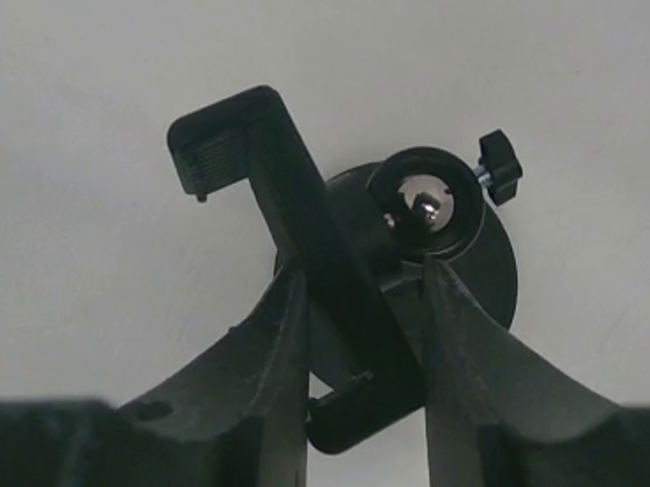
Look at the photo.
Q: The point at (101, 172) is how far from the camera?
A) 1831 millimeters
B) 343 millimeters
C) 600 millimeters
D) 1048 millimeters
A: B
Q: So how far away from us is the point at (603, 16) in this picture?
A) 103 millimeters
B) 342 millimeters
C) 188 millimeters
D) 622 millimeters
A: B
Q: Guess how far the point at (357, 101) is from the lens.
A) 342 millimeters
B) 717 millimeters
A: A
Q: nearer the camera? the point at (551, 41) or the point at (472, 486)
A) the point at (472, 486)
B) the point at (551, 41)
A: A
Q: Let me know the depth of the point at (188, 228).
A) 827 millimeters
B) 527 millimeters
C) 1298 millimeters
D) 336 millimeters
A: D
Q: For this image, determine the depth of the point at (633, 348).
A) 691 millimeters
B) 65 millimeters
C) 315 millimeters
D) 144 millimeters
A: C
